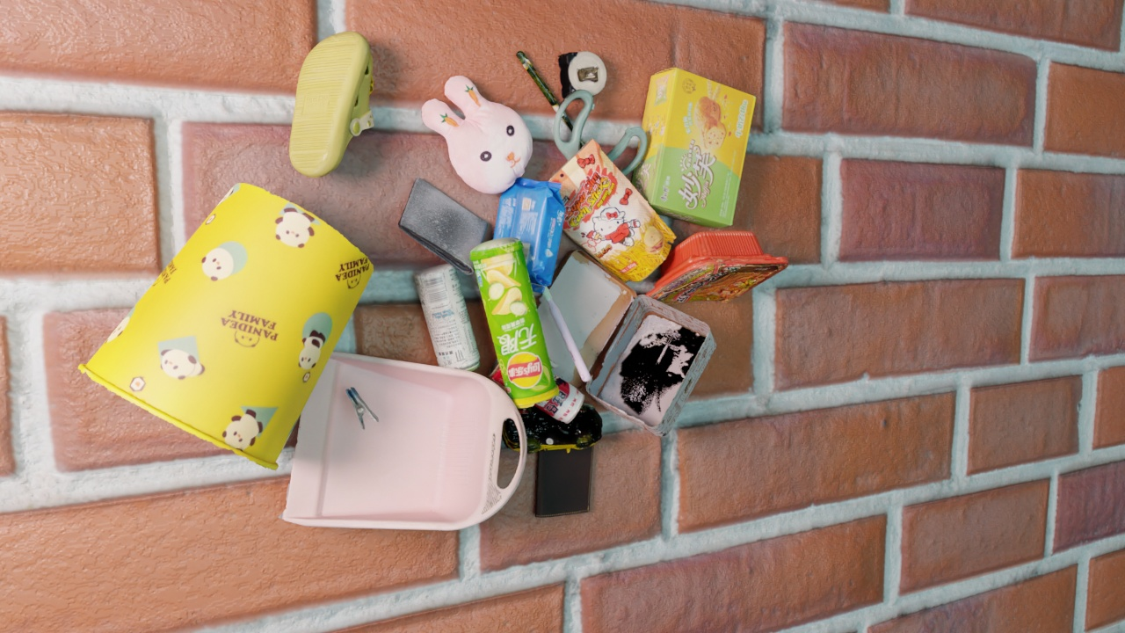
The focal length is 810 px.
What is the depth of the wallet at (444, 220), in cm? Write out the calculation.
Endpoints: (411, 188), (487, 239)
True span ≈ 12.2 cm
Span in pixels = √((487 - 411)² + (239 - 188)²) = 92 px
Depth = focal length × true span / span in pixels = 810 × 12.2 / 92 = 107.4 cm
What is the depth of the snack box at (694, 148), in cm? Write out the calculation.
Endpoints: (702, 76), (675, 218)
True span ≈ 22.2 cm
Span in pixels = √((702 - 675)² + (218 - 76)²) = 145 px
Depth = focal length × true span / span in pixels = 810 × 22.2 / 145 = 124.0 cm
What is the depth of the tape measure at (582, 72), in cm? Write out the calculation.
Endpoints: (559, 74), (607, 74)
True span ≈ 6.9 cm
Span in pixels = 607 - 559 = 48 px
Depth = focal length × true span / span in pixels = 810 × 6.9 / 48 = 116.4 cm
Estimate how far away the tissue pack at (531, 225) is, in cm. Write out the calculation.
Endpoints: (554, 182), (534, 292)
True span ≈ 15.5 cm
Span in pixels = √((554 - 534)² + (292 - 182)²) = 112 px
Depth = focal length × true span / span in pixels = 810 × 15.5 / 112 = 112.1 cm
